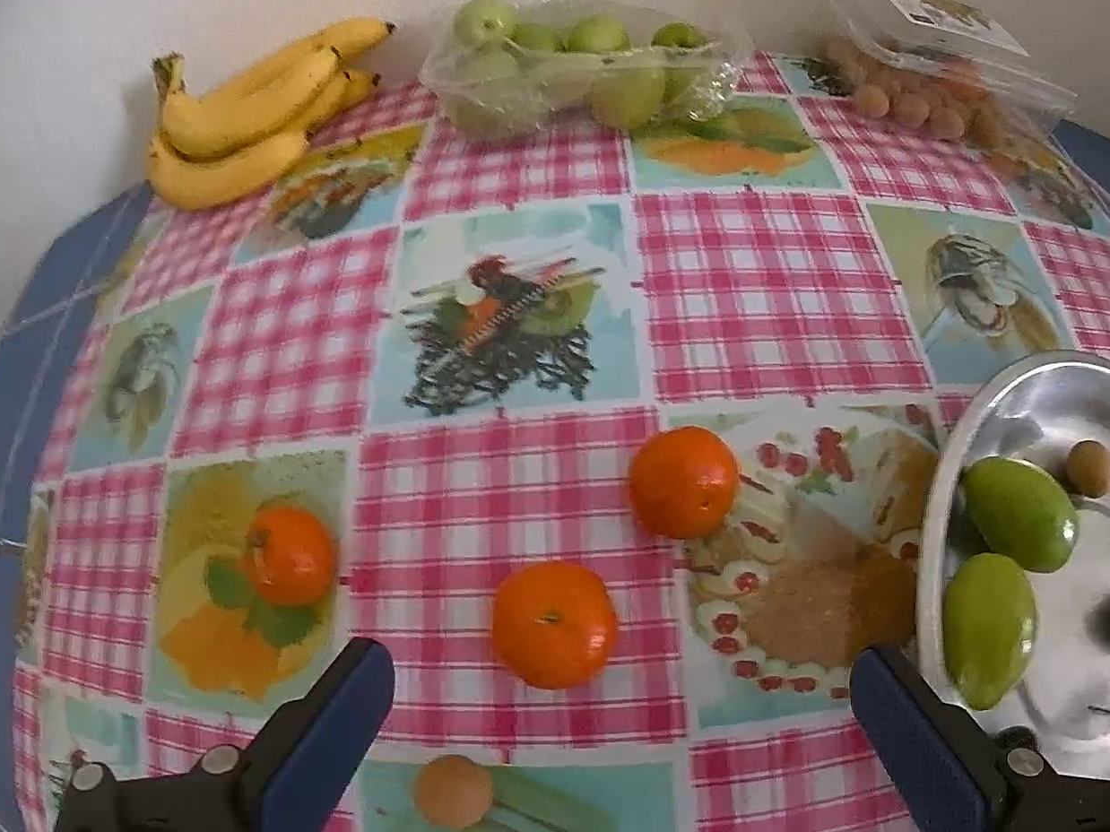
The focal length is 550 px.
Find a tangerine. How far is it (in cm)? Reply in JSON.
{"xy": [685, 470], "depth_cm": 16.6}
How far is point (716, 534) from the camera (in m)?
0.190
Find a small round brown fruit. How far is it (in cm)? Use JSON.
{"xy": [451, 785], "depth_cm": 14.6}
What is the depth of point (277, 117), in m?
0.255
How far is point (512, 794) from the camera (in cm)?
15.9
